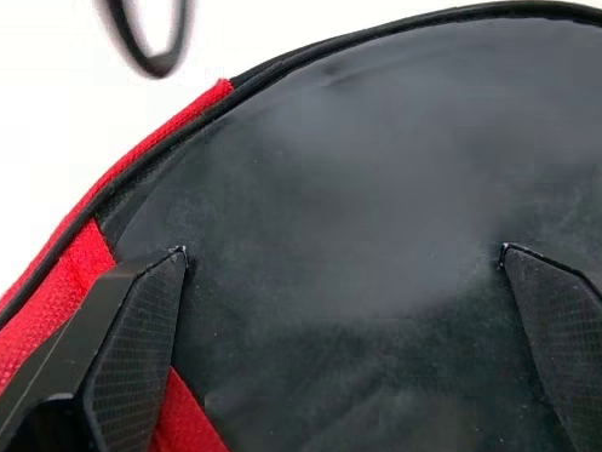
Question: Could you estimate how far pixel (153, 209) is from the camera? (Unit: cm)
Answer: 10.8

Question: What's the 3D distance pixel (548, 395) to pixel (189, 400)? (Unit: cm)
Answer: 6.3

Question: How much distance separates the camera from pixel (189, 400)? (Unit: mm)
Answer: 86

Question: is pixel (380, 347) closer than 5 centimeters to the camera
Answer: no

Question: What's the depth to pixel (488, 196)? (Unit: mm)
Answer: 112

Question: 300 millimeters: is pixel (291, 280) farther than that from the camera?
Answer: no

